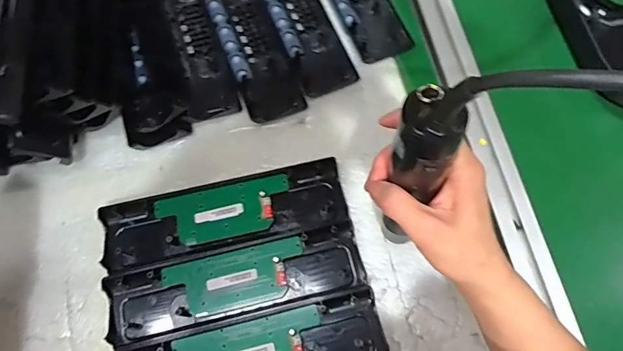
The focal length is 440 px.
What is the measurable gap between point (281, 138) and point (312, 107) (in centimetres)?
5.0

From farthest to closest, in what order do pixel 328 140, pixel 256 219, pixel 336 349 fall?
1. pixel 328 140
2. pixel 256 219
3. pixel 336 349

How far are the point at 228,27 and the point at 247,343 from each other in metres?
0.361

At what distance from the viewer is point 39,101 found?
0.410m

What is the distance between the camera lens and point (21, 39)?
0.421 metres

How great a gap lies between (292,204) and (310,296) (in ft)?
0.311

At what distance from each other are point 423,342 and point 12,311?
40.2cm

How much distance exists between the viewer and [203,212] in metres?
0.447

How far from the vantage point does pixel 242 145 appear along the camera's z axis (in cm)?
48.7

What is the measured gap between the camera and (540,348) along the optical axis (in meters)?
0.300

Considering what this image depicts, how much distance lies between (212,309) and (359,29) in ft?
1.157

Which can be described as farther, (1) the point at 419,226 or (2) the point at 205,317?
(2) the point at 205,317

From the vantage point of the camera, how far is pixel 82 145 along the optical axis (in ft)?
1.606

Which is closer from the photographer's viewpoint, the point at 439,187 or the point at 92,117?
the point at 439,187

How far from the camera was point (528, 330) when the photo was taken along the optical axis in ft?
0.986

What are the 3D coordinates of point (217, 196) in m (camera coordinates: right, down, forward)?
(-0.097, 0.022, 0.453)

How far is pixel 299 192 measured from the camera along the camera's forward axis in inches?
18.02

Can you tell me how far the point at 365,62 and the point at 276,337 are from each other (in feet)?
1.039

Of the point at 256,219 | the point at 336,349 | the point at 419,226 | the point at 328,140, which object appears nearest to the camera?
the point at 419,226

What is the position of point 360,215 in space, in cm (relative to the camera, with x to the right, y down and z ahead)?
(5.1, 4.2, 45.5)

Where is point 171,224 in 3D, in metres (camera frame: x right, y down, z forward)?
(-0.145, 0.050, 0.455)

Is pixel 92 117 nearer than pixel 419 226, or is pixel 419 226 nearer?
pixel 419 226

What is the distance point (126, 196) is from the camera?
0.470 metres
